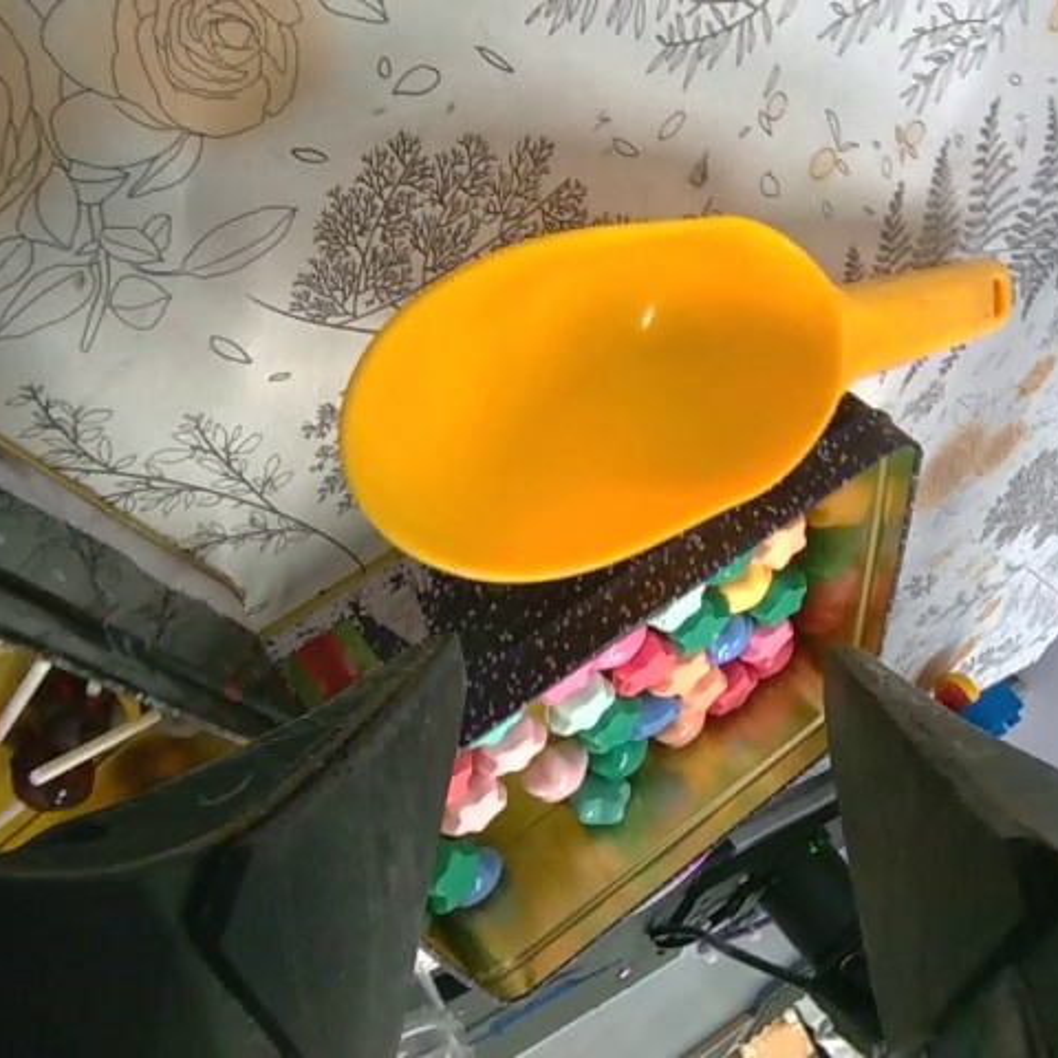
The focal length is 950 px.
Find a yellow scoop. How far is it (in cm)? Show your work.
Pixel: (598, 386)
Edge pixels: (618, 225), (730, 506)
Size in pixels = √((730 − 618)² + (506 − 225)²) = 302 px
True size ≈ 6.1 cm
Depth = focal length × true size / size in pixels = 950 × 6.1 / 302 = 19.2 cm
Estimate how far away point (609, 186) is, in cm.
19.8
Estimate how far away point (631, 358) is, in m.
0.19
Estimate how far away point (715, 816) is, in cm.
35.7
